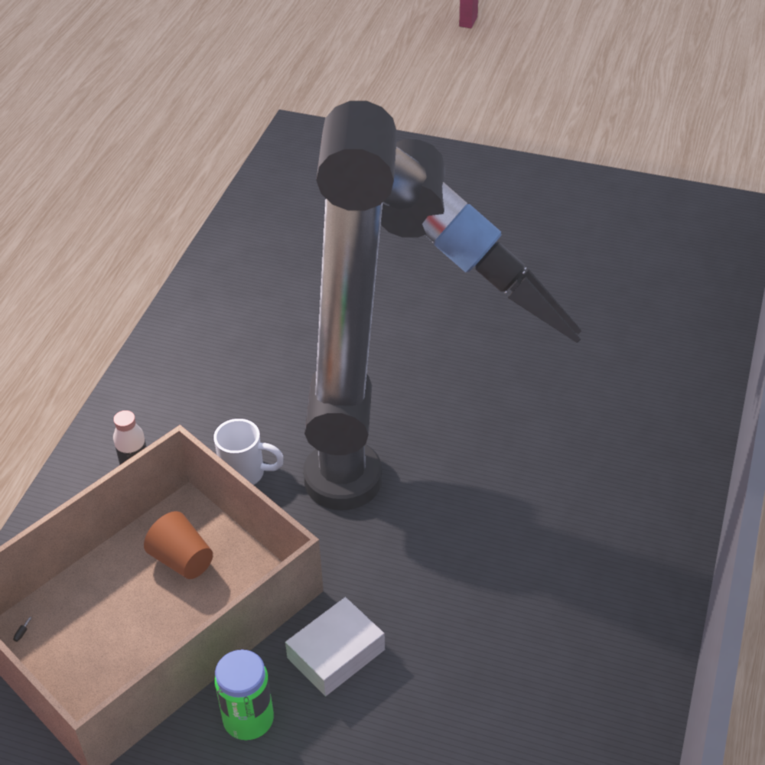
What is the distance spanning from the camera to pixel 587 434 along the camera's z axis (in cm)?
202.7

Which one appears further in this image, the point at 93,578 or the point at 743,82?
the point at 743,82

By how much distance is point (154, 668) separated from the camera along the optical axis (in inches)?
63.36

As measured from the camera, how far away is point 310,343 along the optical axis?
2.18 meters

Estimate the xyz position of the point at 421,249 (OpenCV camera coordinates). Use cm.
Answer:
(7.0, -24.3, 235.0)

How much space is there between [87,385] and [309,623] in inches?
55.79

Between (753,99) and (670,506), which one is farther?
(753,99)

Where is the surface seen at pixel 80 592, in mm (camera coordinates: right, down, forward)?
(-428, 298, 1832)

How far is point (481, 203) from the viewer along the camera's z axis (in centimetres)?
244.0

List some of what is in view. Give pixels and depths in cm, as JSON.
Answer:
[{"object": "box", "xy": [335, 646], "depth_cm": 171.8}, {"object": "plug", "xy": [21, 630], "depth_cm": 177.7}]

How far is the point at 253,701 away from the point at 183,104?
2.54 m

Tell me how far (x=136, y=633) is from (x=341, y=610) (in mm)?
288

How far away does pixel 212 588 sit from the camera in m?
1.83

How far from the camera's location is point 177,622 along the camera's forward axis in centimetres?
179.4

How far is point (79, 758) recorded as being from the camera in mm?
1636

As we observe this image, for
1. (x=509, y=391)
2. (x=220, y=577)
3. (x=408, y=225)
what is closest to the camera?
(x=408, y=225)

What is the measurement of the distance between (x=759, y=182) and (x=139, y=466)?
2.22 metres

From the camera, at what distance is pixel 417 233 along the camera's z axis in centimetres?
171.4
